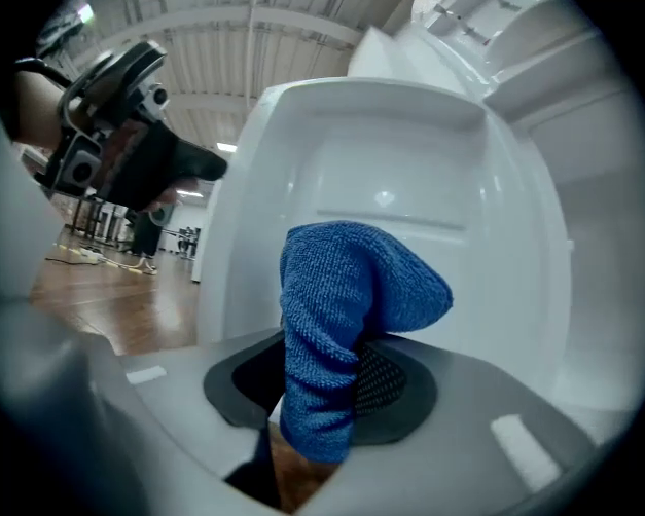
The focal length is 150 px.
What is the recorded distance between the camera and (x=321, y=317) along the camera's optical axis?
6.9 centimetres

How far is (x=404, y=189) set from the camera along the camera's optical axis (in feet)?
0.372

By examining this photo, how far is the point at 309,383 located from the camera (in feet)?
0.204

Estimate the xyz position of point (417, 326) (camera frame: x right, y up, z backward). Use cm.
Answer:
(5.0, -3.7, -7.2)

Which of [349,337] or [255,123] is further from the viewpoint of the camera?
[255,123]

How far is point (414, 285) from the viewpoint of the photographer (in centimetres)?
6.8

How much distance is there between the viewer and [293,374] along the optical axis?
0.066 metres

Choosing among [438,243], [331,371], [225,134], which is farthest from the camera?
[225,134]

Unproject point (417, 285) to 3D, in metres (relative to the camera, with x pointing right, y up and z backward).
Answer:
(0.046, -0.013, -0.068)

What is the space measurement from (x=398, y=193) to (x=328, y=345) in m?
0.119

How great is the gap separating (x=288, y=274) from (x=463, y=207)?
15.7 cm

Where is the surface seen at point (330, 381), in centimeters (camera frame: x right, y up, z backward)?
(0.4, -5.8, -6.2)

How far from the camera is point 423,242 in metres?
0.108

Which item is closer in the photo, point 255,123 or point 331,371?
point 331,371

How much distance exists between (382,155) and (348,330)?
142 millimetres

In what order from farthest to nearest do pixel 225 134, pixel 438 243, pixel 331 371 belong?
1. pixel 225 134
2. pixel 438 243
3. pixel 331 371

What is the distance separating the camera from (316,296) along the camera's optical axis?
71mm

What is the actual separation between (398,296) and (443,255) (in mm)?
71

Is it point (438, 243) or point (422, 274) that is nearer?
point (422, 274)

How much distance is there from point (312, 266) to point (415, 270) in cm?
5.0

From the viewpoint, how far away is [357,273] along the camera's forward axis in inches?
2.85

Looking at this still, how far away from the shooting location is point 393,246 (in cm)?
7.2

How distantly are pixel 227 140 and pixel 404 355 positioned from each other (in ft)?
14.277
